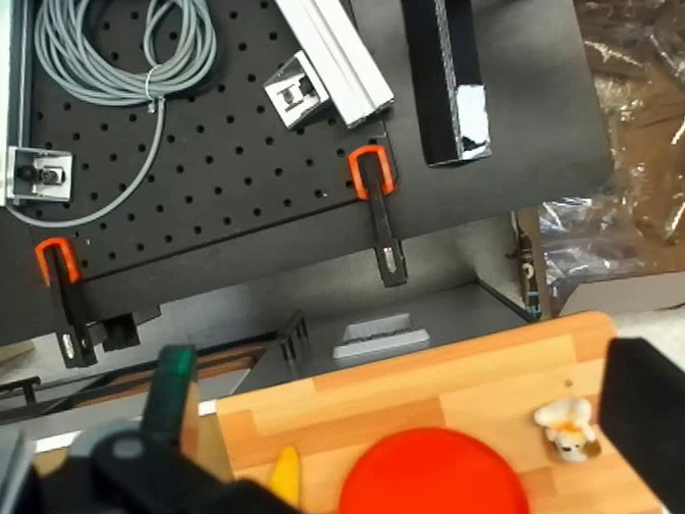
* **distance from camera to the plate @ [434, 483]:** 0.747 meters
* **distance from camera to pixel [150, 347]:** 1.358 meters
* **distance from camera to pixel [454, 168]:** 0.582 meters
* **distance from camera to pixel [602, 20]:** 1.157 meters
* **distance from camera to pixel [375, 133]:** 0.576 meters
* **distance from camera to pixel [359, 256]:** 1.301 meters
